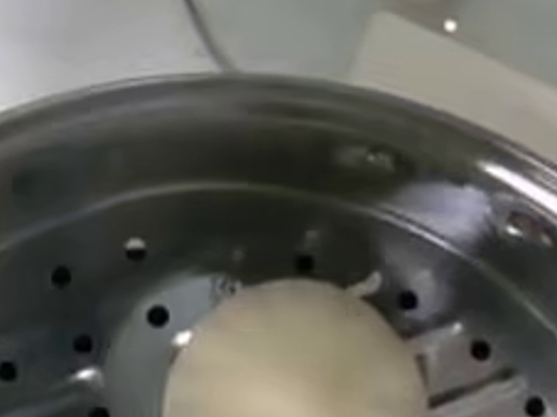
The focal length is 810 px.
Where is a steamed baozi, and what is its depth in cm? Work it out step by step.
Position in the image: (293, 413)
Edge pixels: (163, 408), (428, 408)
Apparent size = 428 - 163 = 265 px
Physical size ≈ 7.2 cm
Depth = focal length * physical size / apparent size = 810 * 7.2 / 265 = 22.0 cm
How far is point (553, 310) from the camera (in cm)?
24.4
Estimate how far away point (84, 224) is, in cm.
25.5
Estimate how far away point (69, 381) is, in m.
0.25
